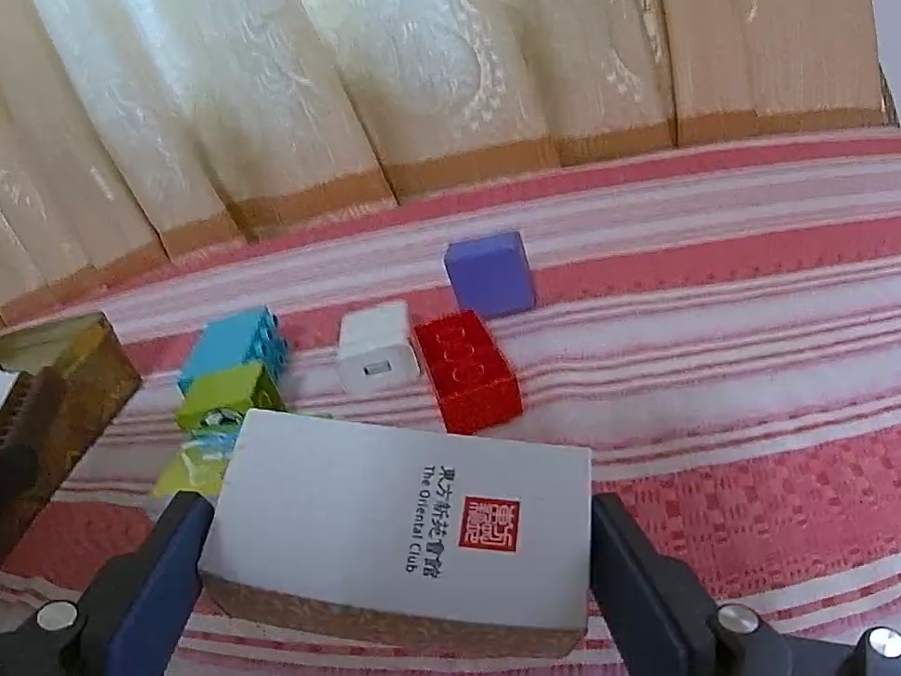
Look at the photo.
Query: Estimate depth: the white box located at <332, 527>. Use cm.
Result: 10.6 cm
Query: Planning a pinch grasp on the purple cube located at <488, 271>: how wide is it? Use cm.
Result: 3.9 cm
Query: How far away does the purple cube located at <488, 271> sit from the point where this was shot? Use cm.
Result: 28.3 cm
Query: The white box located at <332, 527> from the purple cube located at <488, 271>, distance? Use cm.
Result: 20.0 cm
